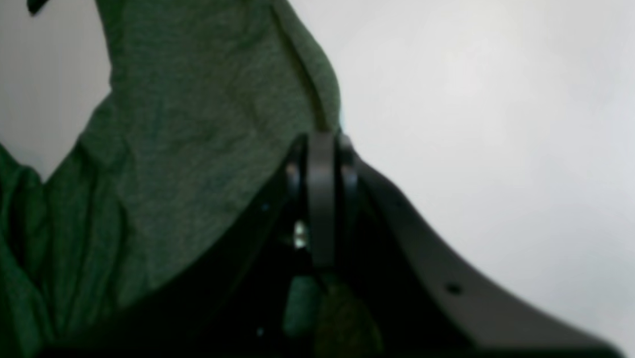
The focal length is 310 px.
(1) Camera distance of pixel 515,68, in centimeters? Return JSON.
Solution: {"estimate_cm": 9.4}
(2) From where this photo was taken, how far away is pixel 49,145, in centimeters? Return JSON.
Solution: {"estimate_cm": 18.0}
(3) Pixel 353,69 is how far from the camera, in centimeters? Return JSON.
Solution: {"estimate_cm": 11.3}
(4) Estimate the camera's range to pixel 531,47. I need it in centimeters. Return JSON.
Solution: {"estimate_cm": 9.3}
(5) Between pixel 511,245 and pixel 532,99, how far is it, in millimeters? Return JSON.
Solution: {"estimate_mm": 45}
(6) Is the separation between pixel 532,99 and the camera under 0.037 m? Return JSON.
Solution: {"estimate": false}
